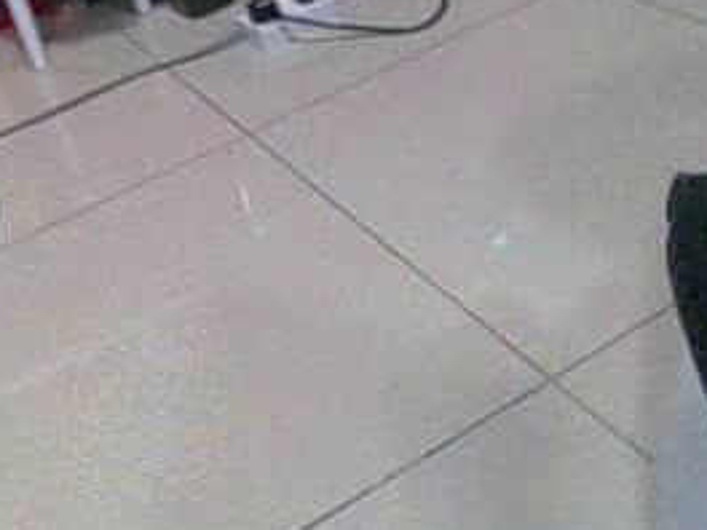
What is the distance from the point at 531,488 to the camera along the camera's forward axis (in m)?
0.916

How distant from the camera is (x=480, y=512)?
908mm

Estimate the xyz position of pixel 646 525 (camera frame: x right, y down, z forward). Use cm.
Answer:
(21.7, 19.2, 87.7)

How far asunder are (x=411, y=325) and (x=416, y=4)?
26.03 inches

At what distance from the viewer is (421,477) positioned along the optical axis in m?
0.940

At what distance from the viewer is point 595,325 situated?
1036mm

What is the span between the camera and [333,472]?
3.138ft

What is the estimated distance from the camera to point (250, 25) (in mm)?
1536

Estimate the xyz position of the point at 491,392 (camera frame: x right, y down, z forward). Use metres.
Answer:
(0.119, 0.108, 0.997)

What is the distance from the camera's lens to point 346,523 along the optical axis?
0.917m

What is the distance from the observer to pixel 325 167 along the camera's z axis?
128.8 cm

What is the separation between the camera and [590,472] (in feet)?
3.022

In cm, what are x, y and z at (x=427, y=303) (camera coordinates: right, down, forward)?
(7.1, 3.5, 108.8)
